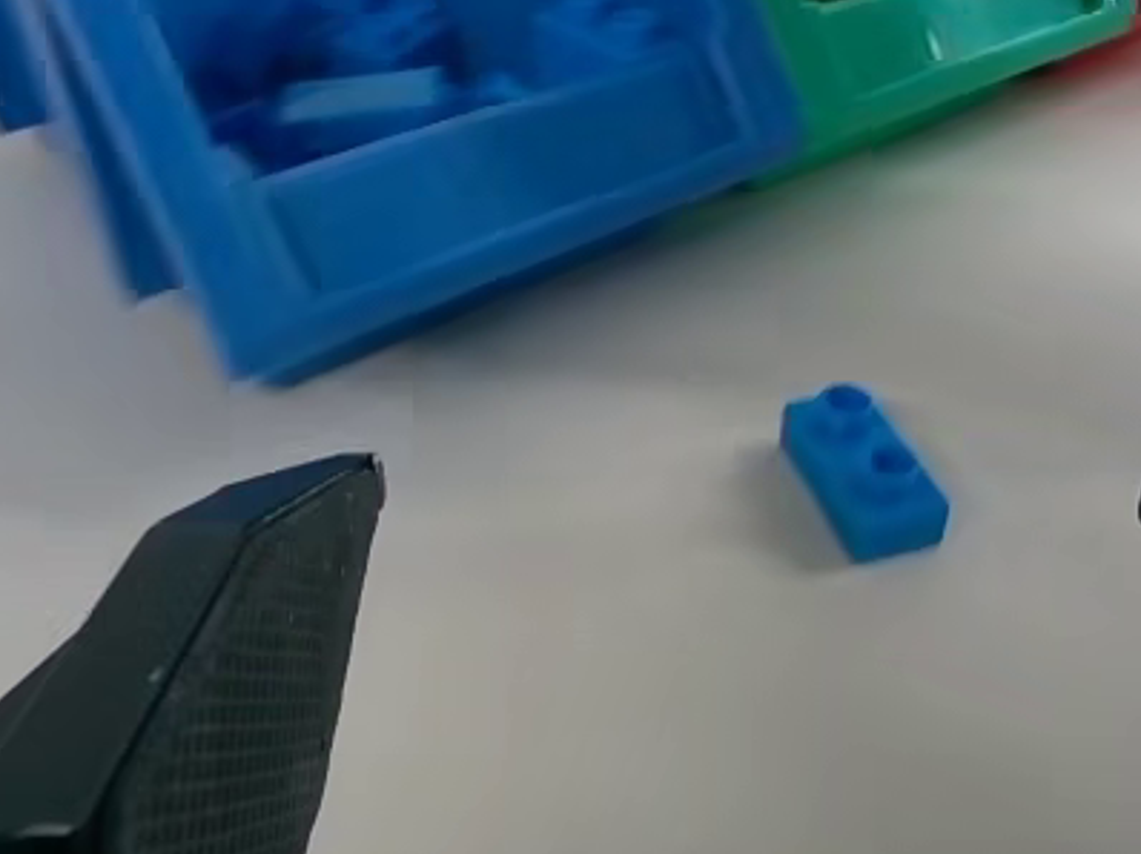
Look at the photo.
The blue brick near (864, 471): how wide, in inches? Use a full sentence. A grasp on the blue brick near (864, 471) requires a jaw opening of about 0.7 inches.
